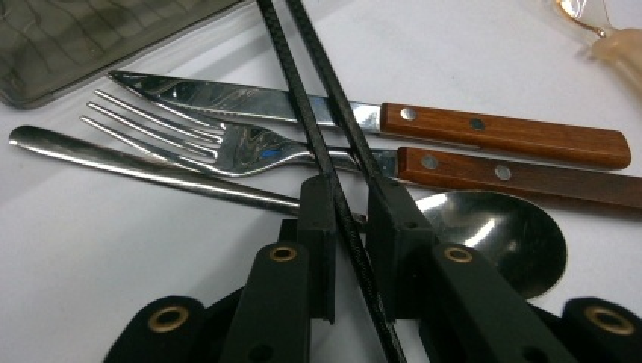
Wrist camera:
Between the knife @ (424, 124) and the spot at (205, 221), the distance is 8.8cm.
In this image, the depth of the spot at (305, 159) is roughly 12.1cm.
A string stretched from the spot at (84, 263) to the spot at (464, 37) would measure 18.8cm.
Weighing the knife @ (424, 124) against the spot at (84, 263) for camera distance, the nearer is the spot at (84, 263).
Weighing the spot at (227, 71) against the spot at (147, 206) for camera distance, the nearer is the spot at (147, 206).
